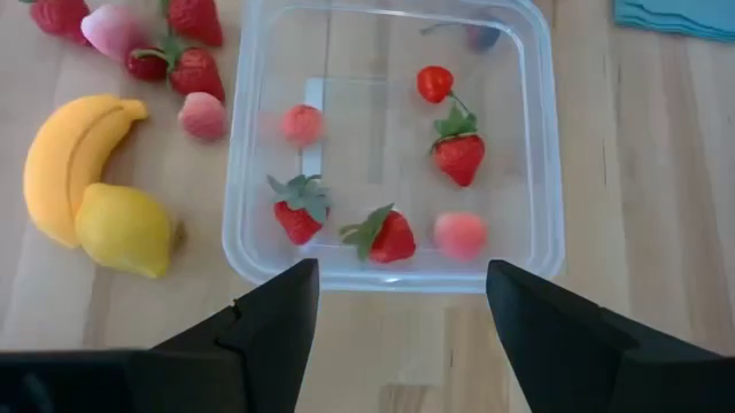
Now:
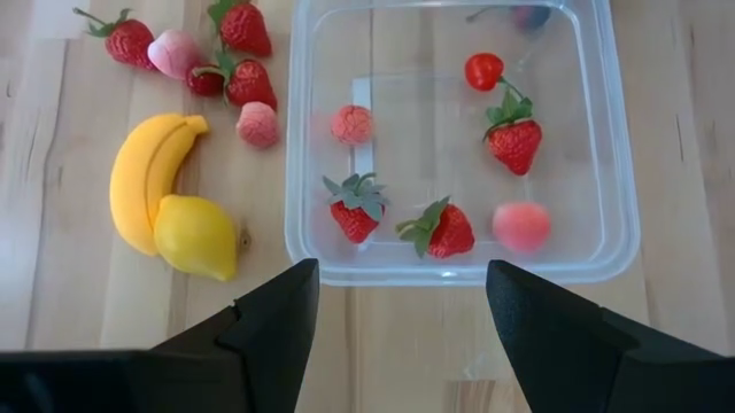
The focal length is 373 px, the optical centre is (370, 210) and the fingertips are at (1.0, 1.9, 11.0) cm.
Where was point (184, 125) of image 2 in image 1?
[119, 109]
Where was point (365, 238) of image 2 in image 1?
[308, 240]
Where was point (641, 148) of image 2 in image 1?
[571, 169]
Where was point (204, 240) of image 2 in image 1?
[135, 233]
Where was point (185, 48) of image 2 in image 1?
[125, 27]
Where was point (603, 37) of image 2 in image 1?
[543, 64]
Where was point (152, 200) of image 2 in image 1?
[75, 187]
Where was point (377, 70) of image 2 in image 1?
[331, 72]
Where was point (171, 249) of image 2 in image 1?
[95, 242]
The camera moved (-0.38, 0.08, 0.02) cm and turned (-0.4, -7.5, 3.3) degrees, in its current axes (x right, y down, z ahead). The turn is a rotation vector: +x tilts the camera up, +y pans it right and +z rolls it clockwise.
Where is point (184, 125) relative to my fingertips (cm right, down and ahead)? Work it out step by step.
Match in image 1: (119, 109)
Lens distortion: small
Without the rotation = (119, 109) rotated by (0.4, 7.5, -3.3) degrees = (179, 126)
Disparity in x = 179 - 184 = -5 px, too small to triangulate
Estimated depth ≈ 24.5 cm
Right of the camera = (x - centre x) * depth / focal length = (184 - 370) * 24.5 / 373 = -12.2 cm
Down from the camera = (y - centre y) * depth / focal length = (125 - 210) * 24.5 / 373 = -5.6 cm
From the fingertips = (right, down, depth) - fingertips = (-12.2, -5.6, 24.5) - (1.0, 1.9, 11.0) = (-13.2, -7.5, 13.5) cm
Between the fingers? no
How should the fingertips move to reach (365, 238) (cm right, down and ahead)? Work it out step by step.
Match in image 1: (308, 240)
Lens distortion: small
Without the rotation = (308, 240) rotated by (0.4, 7.5, -3.3) degrees = (359, 239)
Disparity in x = 359 - 365 = -6 px, too small to triangulate
Estimated depth ≈ 22.9 cm
Right of the camera = (x - centre x) * depth / focal length = (365 - 370) * 22.9 / 373 = -0.3 cm
Down from the camera = (y - centre y) * depth / focal length = (238 - 210) * 22.9 / 373 = 1.7 cm
From the fingertips = (right, down, depth) - fingertips = (-0.3, 1.7, 22.9) - (1.0, 1.9, 11.0) = (-1.3, -0.2, 11.9) cm
Between the fingers? no
